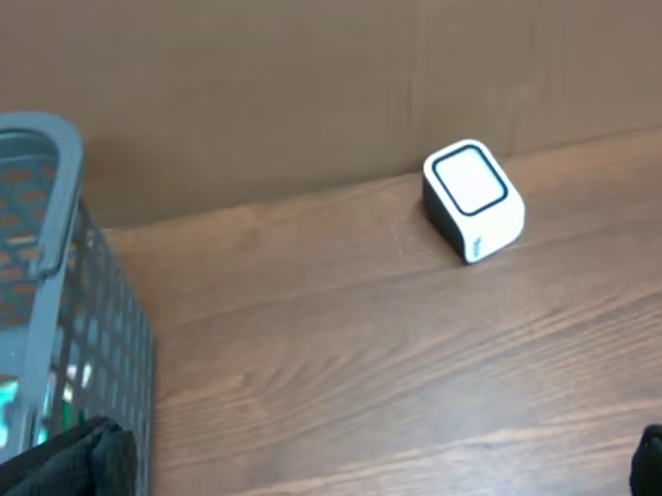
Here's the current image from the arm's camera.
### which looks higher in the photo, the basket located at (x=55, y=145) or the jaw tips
the basket located at (x=55, y=145)

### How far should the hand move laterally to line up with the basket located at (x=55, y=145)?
left by 0.240m

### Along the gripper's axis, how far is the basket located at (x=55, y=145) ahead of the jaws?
0.318m

